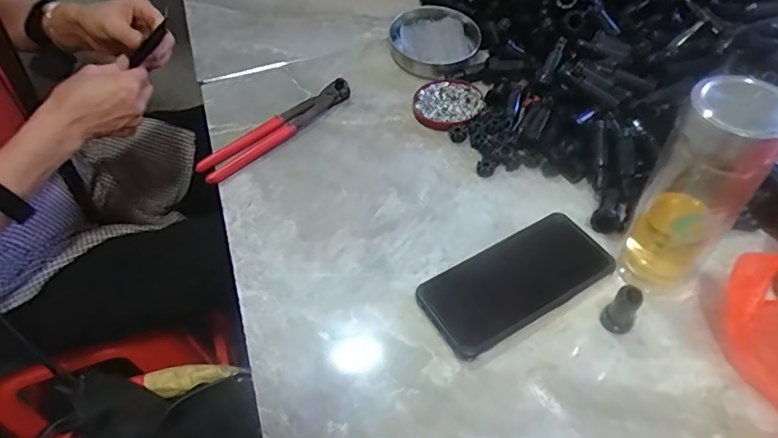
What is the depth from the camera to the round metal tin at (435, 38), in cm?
68.0
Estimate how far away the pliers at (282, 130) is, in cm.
59.9
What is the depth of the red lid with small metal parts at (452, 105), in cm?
61.5
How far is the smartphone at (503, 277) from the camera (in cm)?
45.2
